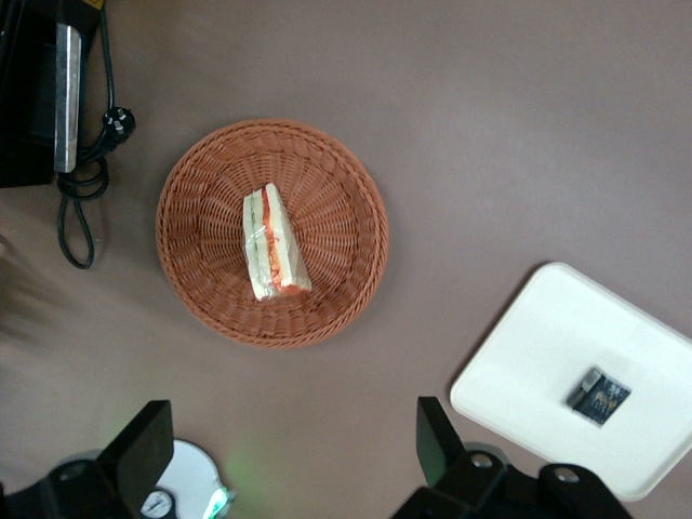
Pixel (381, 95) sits 53.2 cm from the camera.
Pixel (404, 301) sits 60.1 cm from the camera.
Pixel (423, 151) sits 54.8 cm from the camera.
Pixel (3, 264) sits 59.6 cm from the camera.
